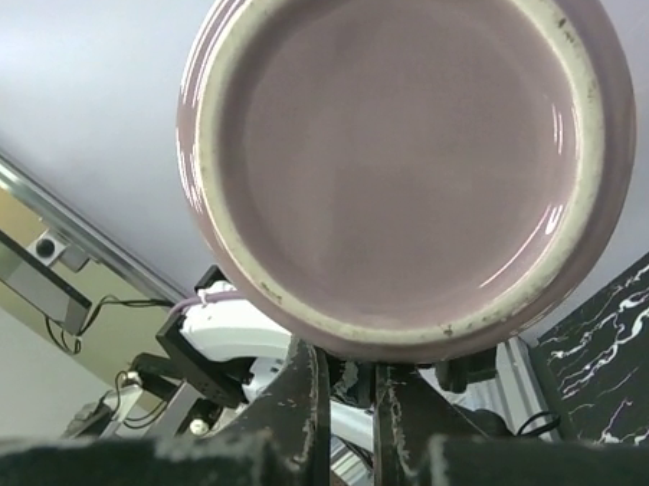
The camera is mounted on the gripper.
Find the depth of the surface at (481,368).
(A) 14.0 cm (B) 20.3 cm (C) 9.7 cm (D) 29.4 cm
B
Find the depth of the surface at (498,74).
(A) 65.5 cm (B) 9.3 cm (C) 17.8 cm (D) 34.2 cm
B
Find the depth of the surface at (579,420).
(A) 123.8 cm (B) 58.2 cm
B
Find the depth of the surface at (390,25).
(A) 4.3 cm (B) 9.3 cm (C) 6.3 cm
B
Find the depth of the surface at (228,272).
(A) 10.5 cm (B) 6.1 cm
A
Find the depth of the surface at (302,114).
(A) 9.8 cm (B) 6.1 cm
A
